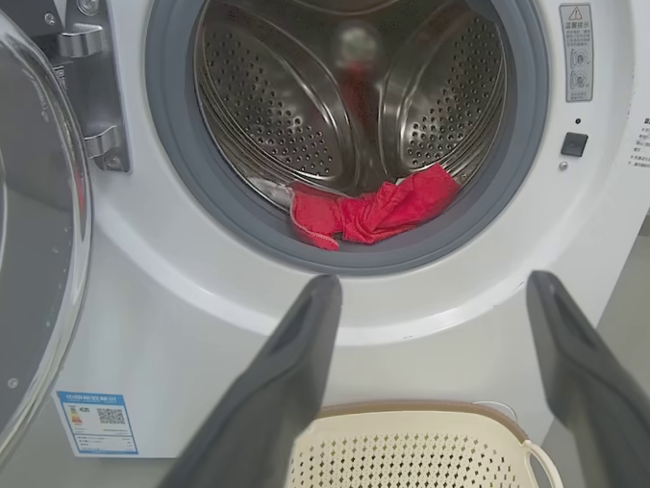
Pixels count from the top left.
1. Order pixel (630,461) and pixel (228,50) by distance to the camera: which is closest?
Pixel (630,461)
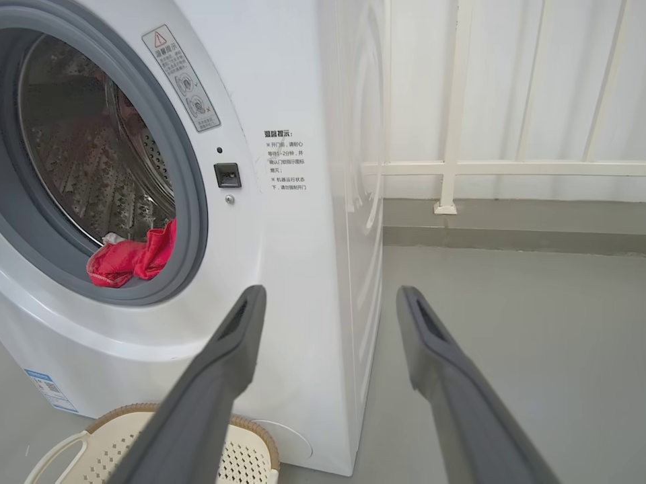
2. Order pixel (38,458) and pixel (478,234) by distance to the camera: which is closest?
Pixel (38,458)
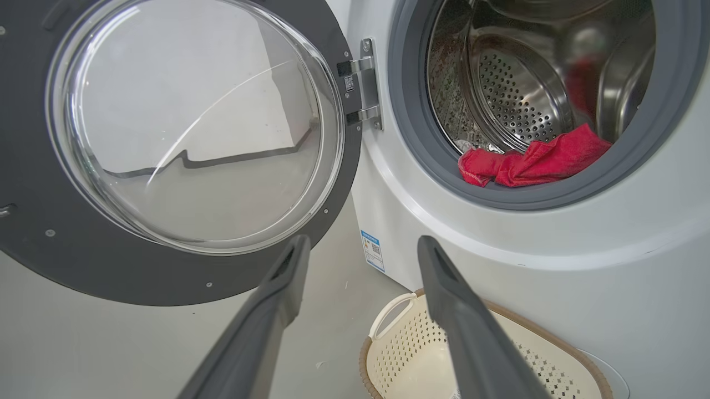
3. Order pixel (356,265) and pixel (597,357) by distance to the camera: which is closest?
Pixel (597,357)
